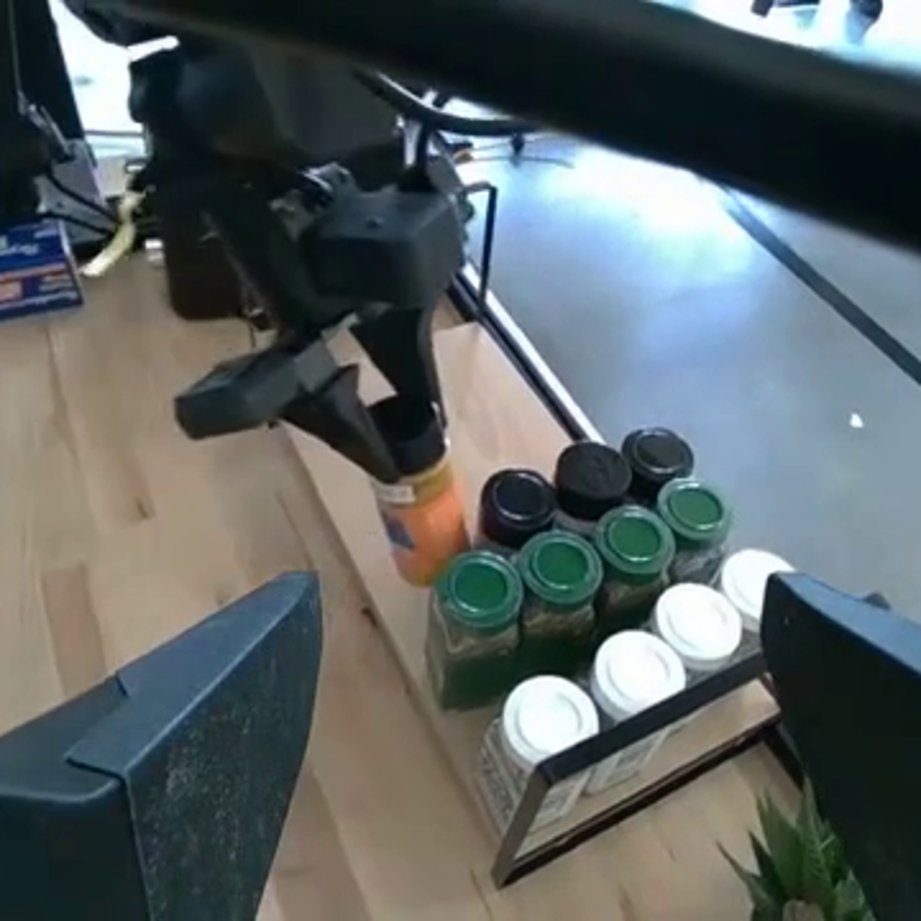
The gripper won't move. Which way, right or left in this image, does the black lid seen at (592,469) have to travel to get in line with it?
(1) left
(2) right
1
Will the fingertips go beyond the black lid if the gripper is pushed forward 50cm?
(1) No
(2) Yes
2
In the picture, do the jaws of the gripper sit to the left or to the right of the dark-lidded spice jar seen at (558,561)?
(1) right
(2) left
2
